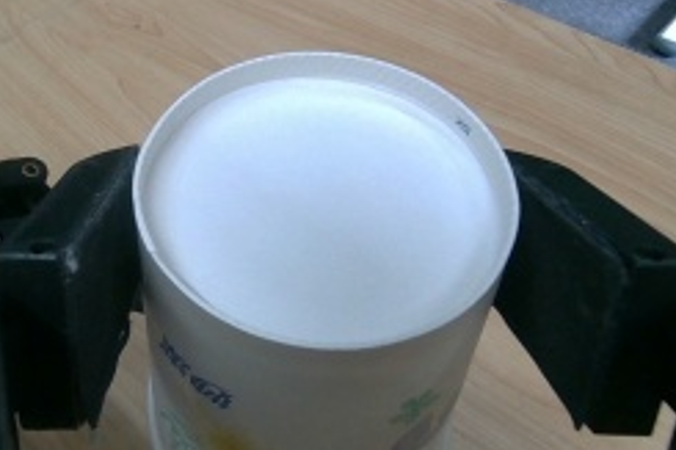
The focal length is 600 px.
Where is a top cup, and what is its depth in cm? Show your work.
Location: (318, 249)
Opposite edges: (144, 274), (500, 274)
Span in the image = 500 − 144 = 356 px
True span ≈ 4.6 cm
Depth = focal length × true span / span in the image = 600 × 4.6 / 356 = 7.8 cm
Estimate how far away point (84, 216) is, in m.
0.077
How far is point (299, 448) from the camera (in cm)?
8.2
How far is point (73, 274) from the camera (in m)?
0.069
